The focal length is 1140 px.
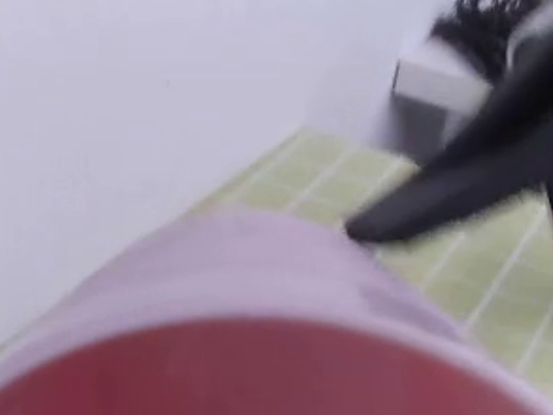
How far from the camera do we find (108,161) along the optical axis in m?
0.717

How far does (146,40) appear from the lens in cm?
71.1

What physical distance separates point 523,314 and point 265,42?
267 mm

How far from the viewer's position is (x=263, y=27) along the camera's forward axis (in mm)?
842

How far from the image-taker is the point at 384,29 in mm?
1051

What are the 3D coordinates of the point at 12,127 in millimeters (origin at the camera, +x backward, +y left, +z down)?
(-619, 143, -44)

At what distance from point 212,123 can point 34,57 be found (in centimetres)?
22.1

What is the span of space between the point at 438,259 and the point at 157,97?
23.9 cm

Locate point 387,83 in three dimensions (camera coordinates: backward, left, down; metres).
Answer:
(-1.106, -0.103, -0.114)

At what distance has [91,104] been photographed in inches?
26.72

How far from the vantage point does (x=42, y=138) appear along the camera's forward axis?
25.45 inches

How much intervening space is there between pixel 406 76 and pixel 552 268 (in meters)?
0.324

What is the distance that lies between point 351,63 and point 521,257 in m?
0.253

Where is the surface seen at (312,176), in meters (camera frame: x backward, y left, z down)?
(-0.935, -0.029, -0.025)

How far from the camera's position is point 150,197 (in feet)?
2.546

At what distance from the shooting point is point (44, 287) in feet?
2.284

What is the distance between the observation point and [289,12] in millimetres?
872
